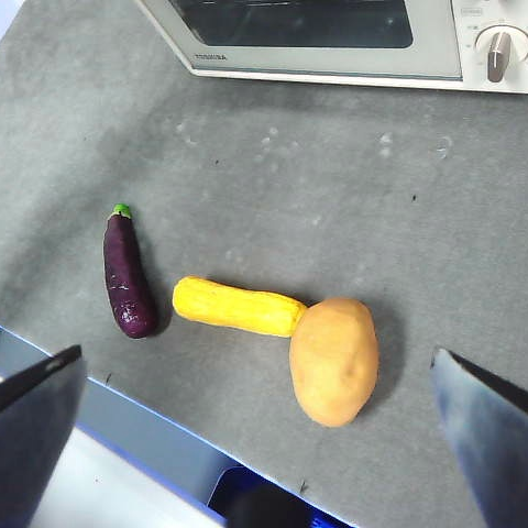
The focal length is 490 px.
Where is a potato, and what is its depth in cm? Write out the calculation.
Location: (333, 354)
Edges: (333, 298), (333, 426)
Apparent size = 426 - 298 = 128 px
Physical size: about 9.0 cm
Depth = focal length * physical size / apparent size = 490 * 9.0 / 128 = 34.5 cm
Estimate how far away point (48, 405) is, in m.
0.108
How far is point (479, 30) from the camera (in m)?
0.349
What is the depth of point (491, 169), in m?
0.406
